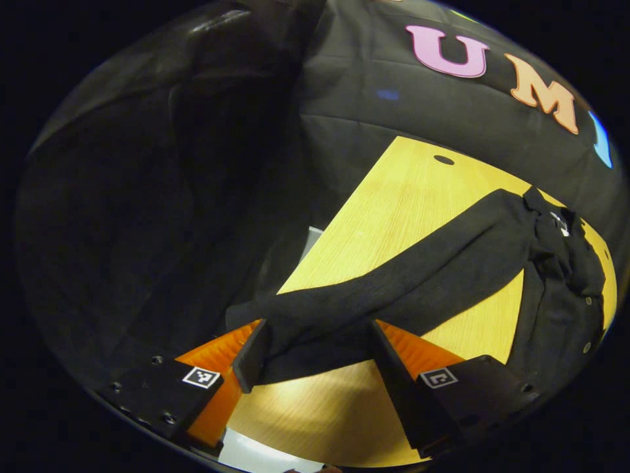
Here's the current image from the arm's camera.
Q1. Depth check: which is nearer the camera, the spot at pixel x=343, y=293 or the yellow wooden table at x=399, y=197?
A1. spot at pixel x=343, y=293

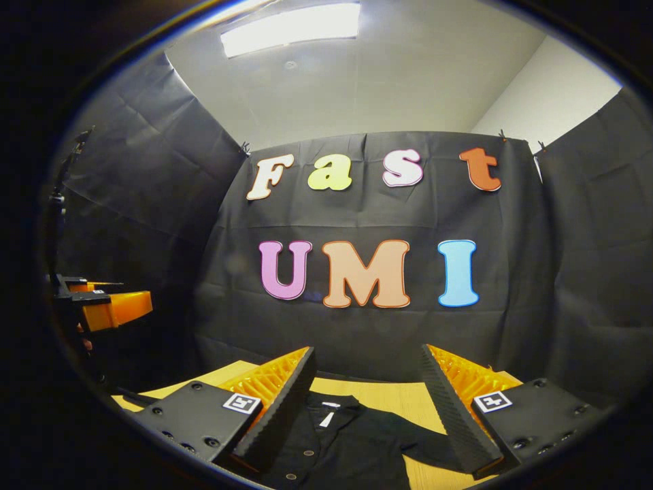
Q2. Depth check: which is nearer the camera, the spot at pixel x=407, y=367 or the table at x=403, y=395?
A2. table at x=403, y=395

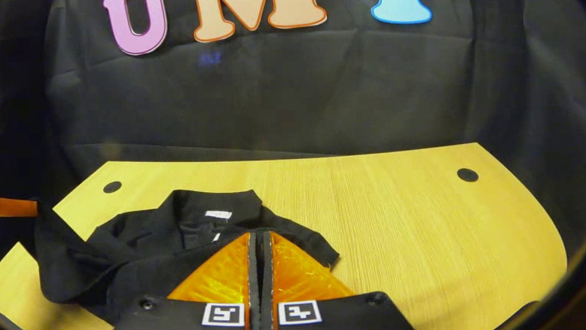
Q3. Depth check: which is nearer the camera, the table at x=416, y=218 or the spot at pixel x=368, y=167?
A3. table at x=416, y=218

